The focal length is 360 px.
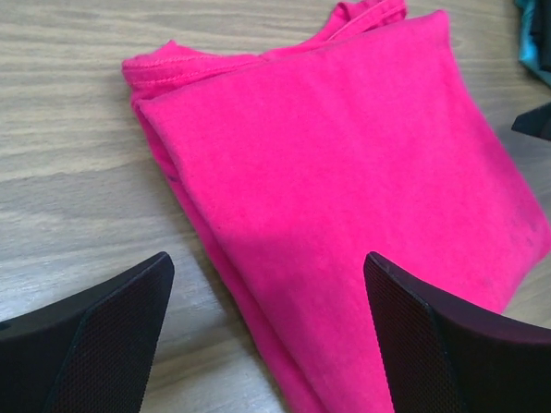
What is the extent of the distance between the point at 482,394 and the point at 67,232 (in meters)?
0.165

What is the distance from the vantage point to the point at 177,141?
15.8cm

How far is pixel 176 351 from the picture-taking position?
0.168 m

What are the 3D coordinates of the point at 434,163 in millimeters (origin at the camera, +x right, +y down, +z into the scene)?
(104, -28, 235)

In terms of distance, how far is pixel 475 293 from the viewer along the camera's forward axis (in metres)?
0.214

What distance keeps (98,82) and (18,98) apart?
35 millimetres

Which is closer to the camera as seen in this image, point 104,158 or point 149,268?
point 149,268

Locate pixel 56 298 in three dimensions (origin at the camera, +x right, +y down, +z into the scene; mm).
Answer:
(-94, 40, 154)

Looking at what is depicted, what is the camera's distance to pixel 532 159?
333 mm

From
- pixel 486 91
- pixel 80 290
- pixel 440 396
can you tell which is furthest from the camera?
pixel 486 91

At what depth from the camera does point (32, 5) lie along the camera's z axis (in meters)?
0.181

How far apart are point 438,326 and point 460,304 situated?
15 mm

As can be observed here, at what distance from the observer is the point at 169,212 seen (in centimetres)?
18.3

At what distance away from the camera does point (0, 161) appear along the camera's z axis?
15.8 centimetres

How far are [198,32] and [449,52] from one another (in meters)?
0.180

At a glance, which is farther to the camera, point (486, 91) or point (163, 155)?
point (486, 91)

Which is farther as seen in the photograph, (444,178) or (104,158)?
(444,178)

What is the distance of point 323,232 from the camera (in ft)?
0.620

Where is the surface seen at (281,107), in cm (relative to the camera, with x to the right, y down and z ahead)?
(0.3, -5.2, 19.2)

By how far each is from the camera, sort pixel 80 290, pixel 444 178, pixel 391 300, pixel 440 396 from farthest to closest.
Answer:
pixel 444 178 > pixel 80 290 > pixel 391 300 > pixel 440 396

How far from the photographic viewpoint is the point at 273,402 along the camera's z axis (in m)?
0.181

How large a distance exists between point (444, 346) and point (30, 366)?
0.081 m

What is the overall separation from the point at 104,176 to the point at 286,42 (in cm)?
14.7
